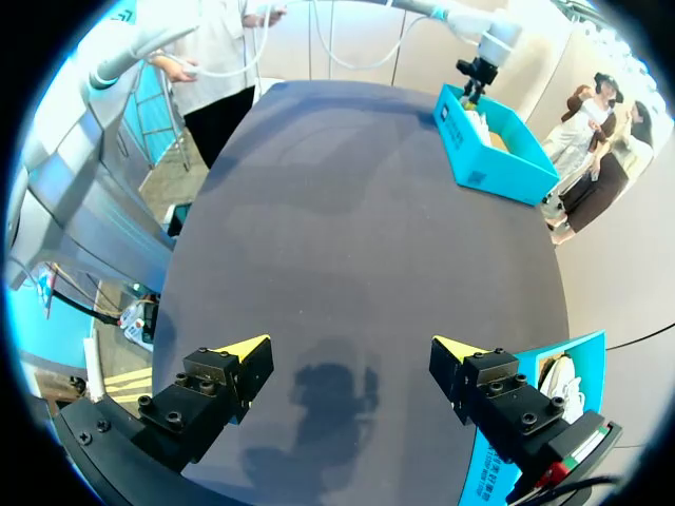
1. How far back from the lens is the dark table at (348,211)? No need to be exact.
435 mm.
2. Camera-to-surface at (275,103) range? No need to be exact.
612 mm.
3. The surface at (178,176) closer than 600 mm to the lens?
No.
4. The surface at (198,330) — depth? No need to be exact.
320 mm.
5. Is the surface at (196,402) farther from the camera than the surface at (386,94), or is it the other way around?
The surface at (386,94).
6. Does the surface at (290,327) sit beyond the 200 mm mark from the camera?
Yes.
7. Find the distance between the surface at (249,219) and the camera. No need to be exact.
415 mm.
